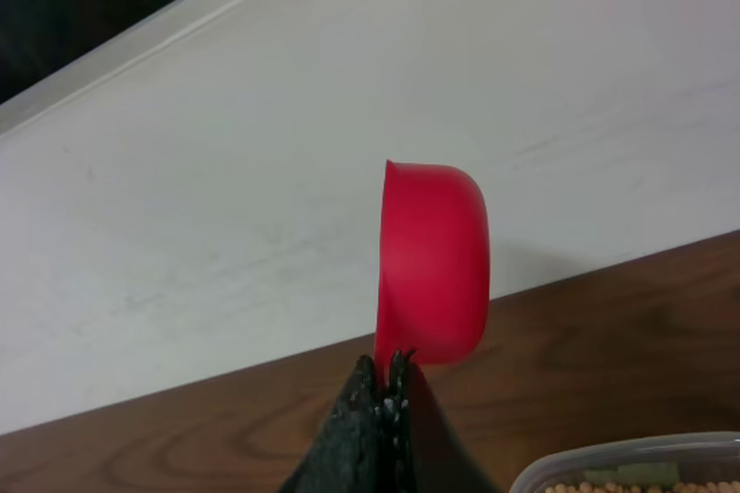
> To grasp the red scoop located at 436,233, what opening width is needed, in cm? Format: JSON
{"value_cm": 2.5}
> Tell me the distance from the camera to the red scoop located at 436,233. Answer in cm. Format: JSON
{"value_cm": 10.0}
